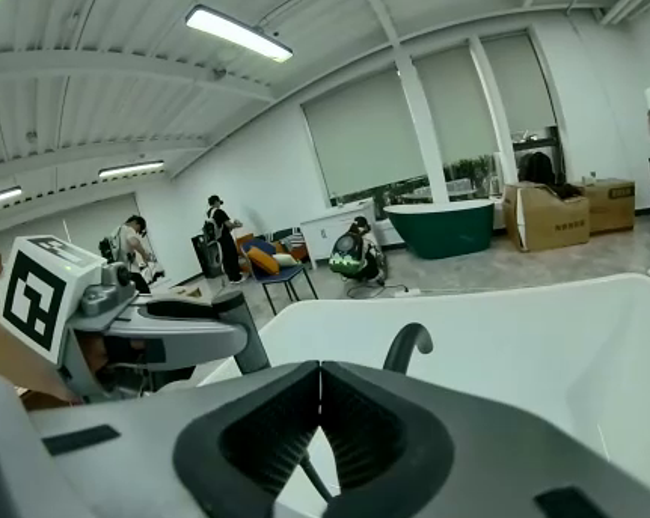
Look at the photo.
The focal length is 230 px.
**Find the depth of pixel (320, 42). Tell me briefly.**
Somewhere near 2.02 m.

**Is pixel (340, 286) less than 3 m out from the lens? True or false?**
True

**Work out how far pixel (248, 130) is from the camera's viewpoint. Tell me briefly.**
I'd estimate 3.45 m.

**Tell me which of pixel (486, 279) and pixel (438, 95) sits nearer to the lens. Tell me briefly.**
Pixel (486, 279) is nearer.

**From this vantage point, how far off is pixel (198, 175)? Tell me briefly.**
That's 4.24 m.

